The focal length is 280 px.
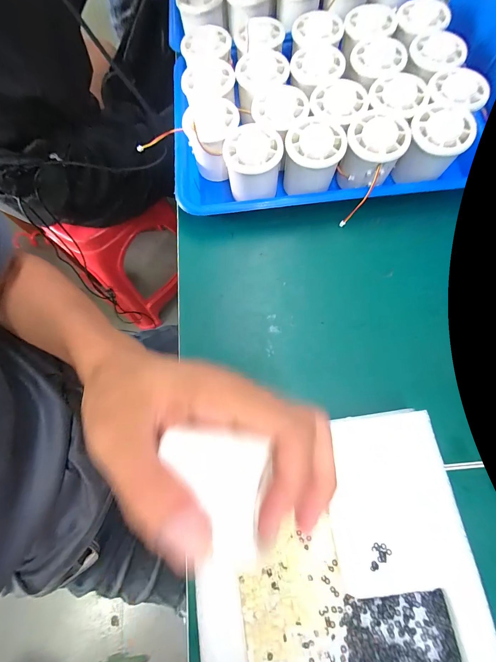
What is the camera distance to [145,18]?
2.530 feet

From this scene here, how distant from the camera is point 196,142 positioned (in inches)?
11.13

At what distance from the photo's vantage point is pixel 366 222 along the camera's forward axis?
0.31m

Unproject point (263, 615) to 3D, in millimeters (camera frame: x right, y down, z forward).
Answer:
(10, 194, 193)

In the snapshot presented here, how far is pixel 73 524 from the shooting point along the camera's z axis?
328 mm

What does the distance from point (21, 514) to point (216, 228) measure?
0.34m

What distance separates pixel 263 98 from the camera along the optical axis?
0.28 metres

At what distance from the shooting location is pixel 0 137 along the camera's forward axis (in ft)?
1.32

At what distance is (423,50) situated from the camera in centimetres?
30.2

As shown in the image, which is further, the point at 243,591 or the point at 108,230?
the point at 108,230

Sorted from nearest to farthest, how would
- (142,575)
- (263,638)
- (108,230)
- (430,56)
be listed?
(263,638)
(430,56)
(142,575)
(108,230)

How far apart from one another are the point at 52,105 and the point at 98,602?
118.4cm

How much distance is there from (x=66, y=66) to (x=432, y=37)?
16.97 inches

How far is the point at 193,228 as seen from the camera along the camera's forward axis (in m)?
0.33

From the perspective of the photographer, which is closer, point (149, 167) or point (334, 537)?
point (334, 537)

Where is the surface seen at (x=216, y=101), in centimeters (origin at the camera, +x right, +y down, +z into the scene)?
(-3.2, -23.4, 28.7)

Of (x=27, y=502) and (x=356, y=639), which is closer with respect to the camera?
(x=356, y=639)

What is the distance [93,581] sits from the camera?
1.229ft

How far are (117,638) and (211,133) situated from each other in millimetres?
1223

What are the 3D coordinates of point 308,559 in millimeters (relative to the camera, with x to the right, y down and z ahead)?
(43, 163, 203)

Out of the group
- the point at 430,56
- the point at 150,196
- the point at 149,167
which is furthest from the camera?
the point at 150,196

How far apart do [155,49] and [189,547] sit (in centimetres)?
122.3

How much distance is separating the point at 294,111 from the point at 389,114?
0.293 ft
